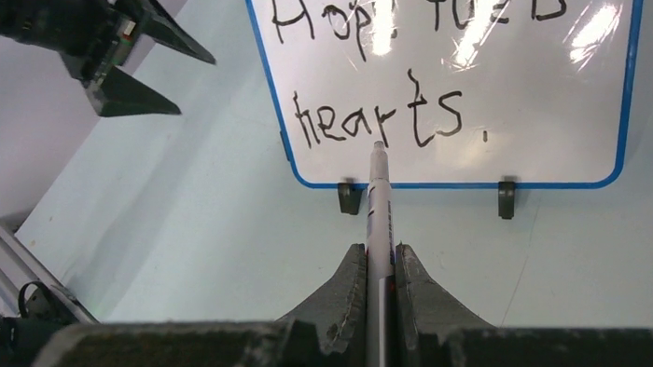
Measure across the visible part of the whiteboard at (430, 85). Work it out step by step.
Physical size ≈ 29.9 cm
Opposite edges: (269, 85), (632, 85)
Apparent size = 632 - 269 = 363 px
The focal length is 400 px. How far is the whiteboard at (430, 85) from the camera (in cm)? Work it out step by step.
Depth = focal length · physical size / apparent size = 400 · 29.9 / 363 = 32.9 cm
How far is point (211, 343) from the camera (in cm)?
3.3
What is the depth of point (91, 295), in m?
0.498
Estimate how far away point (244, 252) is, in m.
0.443
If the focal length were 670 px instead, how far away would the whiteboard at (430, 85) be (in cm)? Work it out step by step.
Depth = focal length · physical size / apparent size = 670 · 29.9 / 363 = 55.2 cm
